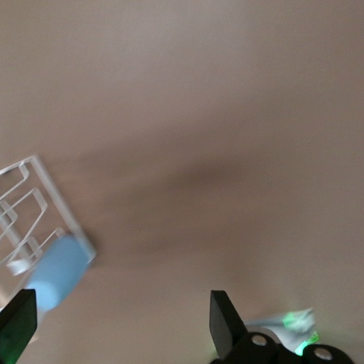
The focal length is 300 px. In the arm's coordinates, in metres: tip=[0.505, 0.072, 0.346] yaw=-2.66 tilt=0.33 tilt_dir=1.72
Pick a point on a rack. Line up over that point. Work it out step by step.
Rack: pixel (42, 178)
Spot straight below the gripper: (159, 140)
Gap right in the picture ≈ -0.210 m
Gap up in the picture ≈ -0.070 m
Picture right, in the arm's axes = (cos(yaw), sin(yaw)) = (cos(-2.66), sin(-2.66)) = (-0.886, -0.463)
Picture up, in the arm's axes = (-sin(yaw), cos(yaw)) = (0.463, -0.886)
Move = gap right × picture right + gap up × picture up = -0.210 × (-0.886, -0.463) + (-0.070) × (0.463, -0.886) = (0.154, 0.159) m
New position = tip + move = (0.505, 0.072) + (0.154, 0.159) = (0.659, 0.231) m
Length of the move = √(0.154² + 0.159²) = 0.221 m
Lined up already (within 0.02 m)? 0.221 ≥ 0.02, so no
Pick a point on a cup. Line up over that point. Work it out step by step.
Cup: pixel (57, 270)
Spot straight below the gripper: (159, 140)
Gap right in the picture ≈ -0.154 m
Gap up in the picture ≈ -0.179 m
Picture right, in the arm's axes = (cos(yaw), sin(yaw)) = (cos(-2.66), sin(-2.66)) = (-0.886, -0.463)
Picture up, in the arm's axes = (-sin(yaw), cos(yaw)) = (0.463, -0.886)
Move = gap right × picture right + gap up × picture up = -0.154 × (-0.886, -0.463) + (-0.179) × (0.463, -0.886) = (0.054, 0.230) m
New position = tip + move = (0.505, 0.072) + (0.054, 0.230) = (0.559, 0.302) m
Length of the move = √(0.054² + 0.230²) = 0.236 m
Lined up already (within 0.02 m)? 0.236 ≥ 0.02, so no
